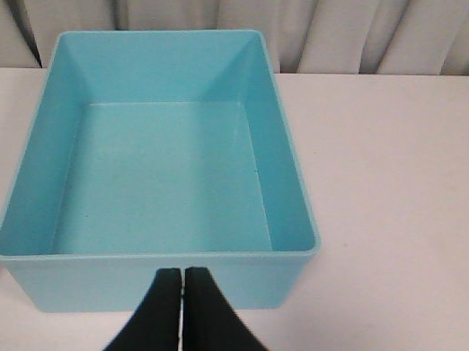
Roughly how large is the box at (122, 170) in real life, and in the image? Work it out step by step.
Actual size ≈ 23.5 cm
Edges: (17, 171), (298, 169)
Size in pixels = sqrt((298 - 17)^2 + (171 - 169)^2) = 281 px
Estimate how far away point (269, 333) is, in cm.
38.5
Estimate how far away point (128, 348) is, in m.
0.075
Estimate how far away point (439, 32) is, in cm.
56.9
